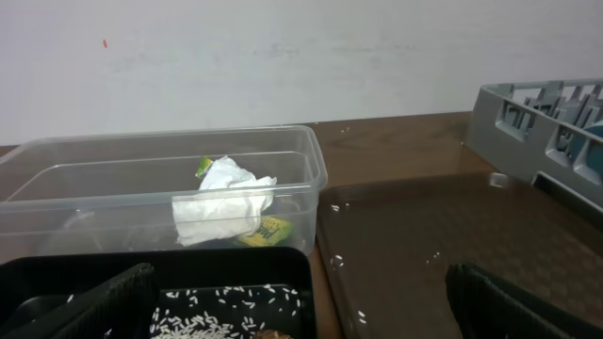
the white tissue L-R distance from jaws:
Left 7 cm
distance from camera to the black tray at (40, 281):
27 cm
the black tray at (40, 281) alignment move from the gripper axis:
Left 23 cm; down 14 cm
